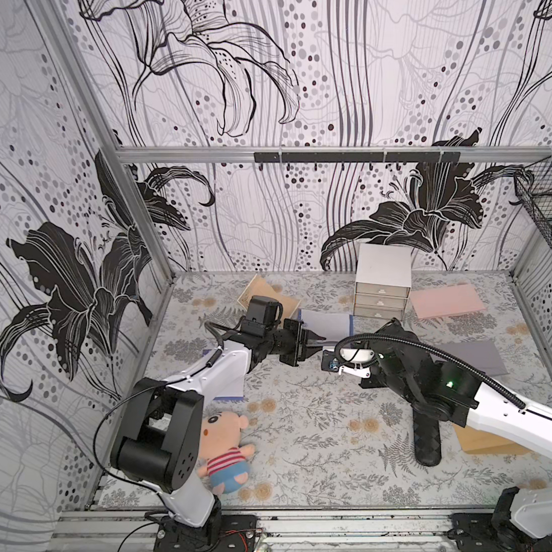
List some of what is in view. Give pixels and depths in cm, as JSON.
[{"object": "pink envelope", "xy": [448, 300], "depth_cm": 116.1}, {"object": "pig plush toy", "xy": [225, 468], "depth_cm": 78.2}]
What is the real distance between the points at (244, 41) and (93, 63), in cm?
33.1
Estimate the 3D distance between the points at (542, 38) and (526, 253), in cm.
60.6
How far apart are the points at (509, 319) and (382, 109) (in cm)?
70.6
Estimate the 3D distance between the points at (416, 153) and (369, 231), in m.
0.286
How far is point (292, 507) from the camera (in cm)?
79.8
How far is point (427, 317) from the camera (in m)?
1.118
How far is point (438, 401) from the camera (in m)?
0.515
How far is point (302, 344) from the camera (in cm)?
79.7
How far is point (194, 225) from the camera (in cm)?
112.1
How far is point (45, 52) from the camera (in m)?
0.725
